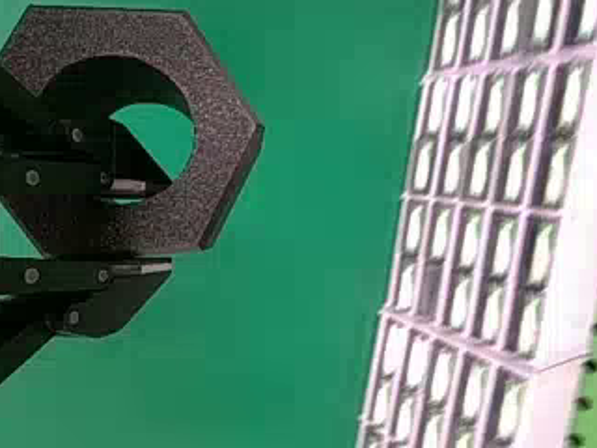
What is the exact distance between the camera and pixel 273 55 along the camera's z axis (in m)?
0.43

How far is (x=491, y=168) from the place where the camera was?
1.480 ft

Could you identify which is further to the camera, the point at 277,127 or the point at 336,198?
the point at 336,198

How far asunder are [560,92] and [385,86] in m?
0.20

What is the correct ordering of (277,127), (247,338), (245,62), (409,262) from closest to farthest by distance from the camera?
(245,62) → (277,127) → (247,338) → (409,262)

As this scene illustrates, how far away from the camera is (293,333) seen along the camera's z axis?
52.4 cm

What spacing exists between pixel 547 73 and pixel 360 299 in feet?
1.17

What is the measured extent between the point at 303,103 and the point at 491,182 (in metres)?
0.23

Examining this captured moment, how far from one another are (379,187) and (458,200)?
0.10 m

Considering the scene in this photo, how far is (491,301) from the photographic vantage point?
440mm

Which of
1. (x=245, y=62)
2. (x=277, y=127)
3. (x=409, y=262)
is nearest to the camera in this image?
(x=245, y=62)

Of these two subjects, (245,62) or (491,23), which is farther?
(491,23)

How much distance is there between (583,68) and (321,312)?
0.41 m

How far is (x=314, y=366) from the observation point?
54.6 centimetres

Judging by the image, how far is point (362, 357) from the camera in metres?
0.58

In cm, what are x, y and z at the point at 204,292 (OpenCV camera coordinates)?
(-10.4, 7.7, 46.3)

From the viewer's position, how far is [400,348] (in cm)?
53.7

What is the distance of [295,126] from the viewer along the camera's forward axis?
45.9 centimetres

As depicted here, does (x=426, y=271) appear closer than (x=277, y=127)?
No

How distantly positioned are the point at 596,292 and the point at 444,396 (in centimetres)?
22.9

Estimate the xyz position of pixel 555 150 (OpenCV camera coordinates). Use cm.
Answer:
(26.5, -7.6, 39.4)

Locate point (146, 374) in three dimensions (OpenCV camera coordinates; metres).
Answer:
(-0.165, 0.164, 0.452)

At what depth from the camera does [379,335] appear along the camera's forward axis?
0.57m
